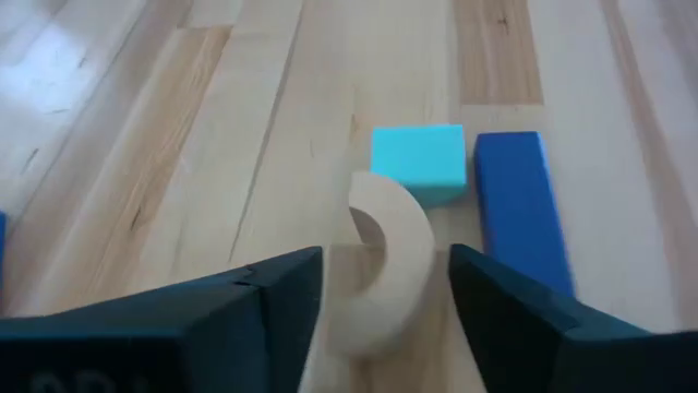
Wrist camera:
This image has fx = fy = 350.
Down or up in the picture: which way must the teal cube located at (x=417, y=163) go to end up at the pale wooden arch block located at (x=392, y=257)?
down
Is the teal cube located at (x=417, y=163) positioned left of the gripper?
no
